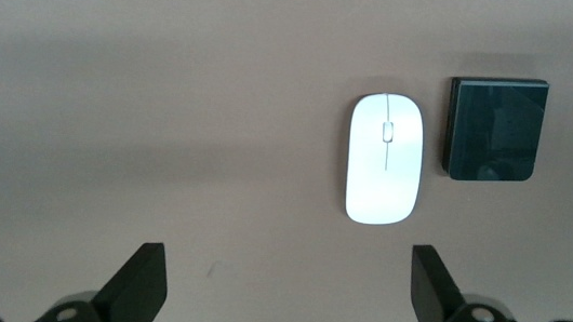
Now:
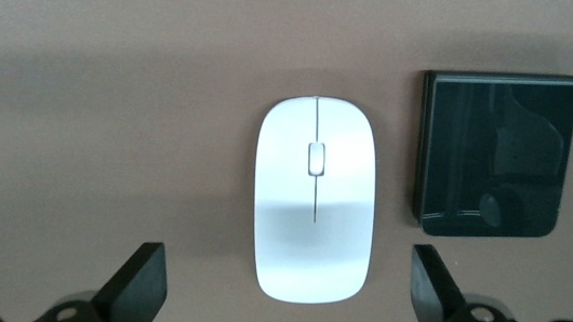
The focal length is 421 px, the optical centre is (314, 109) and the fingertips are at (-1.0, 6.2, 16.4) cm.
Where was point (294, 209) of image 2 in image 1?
[373, 162]
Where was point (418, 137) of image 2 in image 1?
[447, 119]
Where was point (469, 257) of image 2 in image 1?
[478, 196]
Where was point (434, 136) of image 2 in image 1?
[458, 119]
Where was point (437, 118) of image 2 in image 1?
[460, 107]
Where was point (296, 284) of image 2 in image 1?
[370, 208]
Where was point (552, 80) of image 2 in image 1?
[531, 83]
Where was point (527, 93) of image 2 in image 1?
[515, 91]
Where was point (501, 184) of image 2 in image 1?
[497, 158]
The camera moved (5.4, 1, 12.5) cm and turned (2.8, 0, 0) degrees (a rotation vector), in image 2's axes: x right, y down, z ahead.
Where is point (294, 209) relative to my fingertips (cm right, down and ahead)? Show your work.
In image 1: (373, 162)
Lens distortion: small
Corrected for the turn = (373, 162) rotated by (-2.8, 0, 0) degrees = (373, 183)
Disparity in x = 373 - 294 = 79 px
Pixels from centre = 373 - 314 = 59 px
Depth = (focal length × move right - pixels from centre × move ahead) / disparity = (421 × 5.4 - 59 × 12.5) / 79 = (2273.4 - 737.5) / 79 = 1535.9 / 79 = 19.4 cm
Right of the camera = (x - centre x) × depth / focal length = (294 - 314) × 19.4 / 421 = -0.9 cm
Down from the camera = (y - centre y) × depth / focal length = (209 - 109) × 19.4 / 421 = 4.6 cm
Offset = (right, down, depth) - fingertips = (-0.9, 4.6, 19.4) - (-1.0, 6.2, 16.4) = (0.1, -1.6, 3.0) cm
Between the fingers? no
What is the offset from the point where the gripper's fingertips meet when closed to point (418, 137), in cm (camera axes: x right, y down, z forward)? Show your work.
In image 1: (447, 119)
Lens distortion: small
Corrected for the turn = (447, 119) rotated by (-2.8, 0, 0) degrees = (447, 140)
Disparity in x = 447 - 418 = 29 px
Pixels from centre = 447 - 314 = 133 px
Depth = (focal length × move right - pixels from centre × move ahead) / disparity = (421 × 5.4 - 133 × 12.5) / 29 = (2273.4 - 1662.5) / 29 = 610.9 / 29 = 21.1 cm
Right of the camera = (x - centre x) × depth / focal length = (418 - 314) × 21.1 / 421 = 5.2 cm
Down from the camera = (y - centre y) × depth / focal length = (137 - 109) × 21.1 / 421 = 1.4 cm
Offset = (right, down, depth) - fingertips = (5.2, 1.4, 21.1) - (-1.0, 6.2, 16.4) = (6.2, -4.8, 4.7) cm
Between the fingers? no
